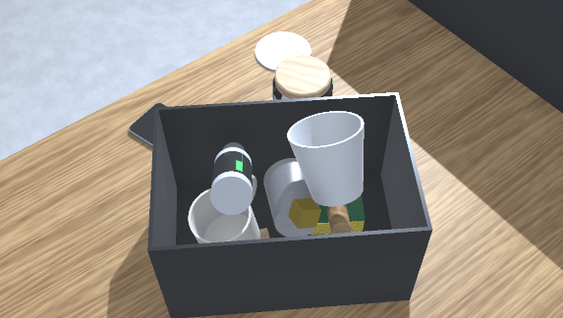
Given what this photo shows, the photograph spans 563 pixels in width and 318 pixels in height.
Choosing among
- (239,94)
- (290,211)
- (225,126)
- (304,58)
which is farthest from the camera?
(239,94)

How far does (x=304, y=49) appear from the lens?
1.109m

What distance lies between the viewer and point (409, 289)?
2.656 ft

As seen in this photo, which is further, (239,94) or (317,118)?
(239,94)

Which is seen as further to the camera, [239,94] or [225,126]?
[239,94]

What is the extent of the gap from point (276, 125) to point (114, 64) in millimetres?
1613

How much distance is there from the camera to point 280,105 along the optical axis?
2.684ft

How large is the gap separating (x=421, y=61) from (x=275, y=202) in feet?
1.426

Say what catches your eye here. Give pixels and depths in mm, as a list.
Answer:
- cup (330, 163): 733 mm
- bottle (232, 180): 714 mm
- cylinder (338, 219): 824 mm
- coaster (280, 48): 1111 mm

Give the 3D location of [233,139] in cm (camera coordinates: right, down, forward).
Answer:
(-6.3, -2.5, 86.4)

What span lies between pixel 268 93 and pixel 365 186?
9.07 inches

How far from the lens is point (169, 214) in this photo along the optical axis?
0.843 m

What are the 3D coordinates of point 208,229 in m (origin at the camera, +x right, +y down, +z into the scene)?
(-0.094, 0.091, 0.860)

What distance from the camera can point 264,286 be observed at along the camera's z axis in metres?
0.773

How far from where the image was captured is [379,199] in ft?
3.035

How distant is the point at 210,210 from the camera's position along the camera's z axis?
0.841 metres

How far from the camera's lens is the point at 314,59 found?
944 millimetres

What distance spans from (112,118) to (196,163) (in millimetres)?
205
